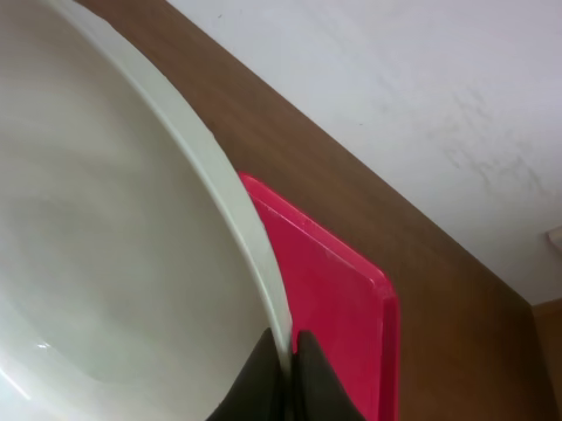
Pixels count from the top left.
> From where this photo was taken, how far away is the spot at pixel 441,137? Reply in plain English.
From the lens, the spot at pixel 441,137 is about 23.7 inches away.
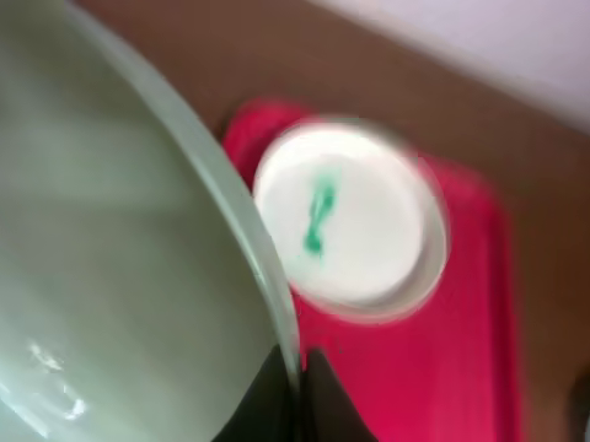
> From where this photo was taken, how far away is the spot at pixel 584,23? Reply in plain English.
From the lens, the spot at pixel 584,23 is about 18.9 inches away.
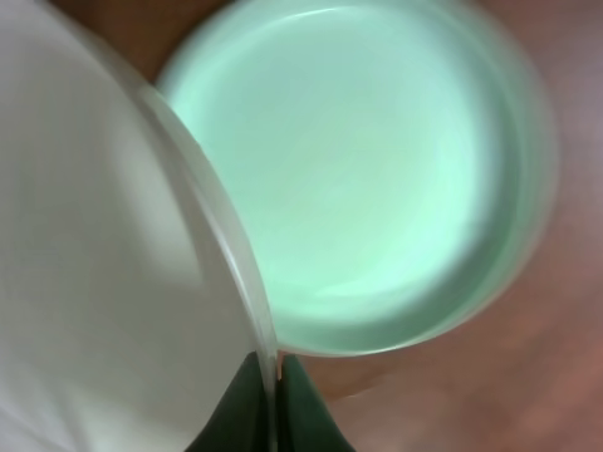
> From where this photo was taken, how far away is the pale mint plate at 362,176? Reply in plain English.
From the lens, the pale mint plate at 362,176 is about 8.6 inches away.
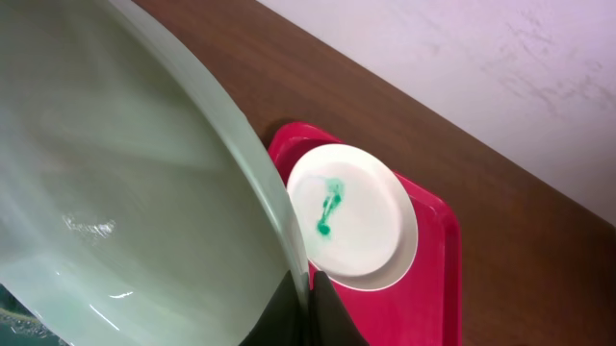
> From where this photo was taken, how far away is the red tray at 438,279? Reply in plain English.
From the lens, the red tray at 438,279 is about 16.3 inches away.
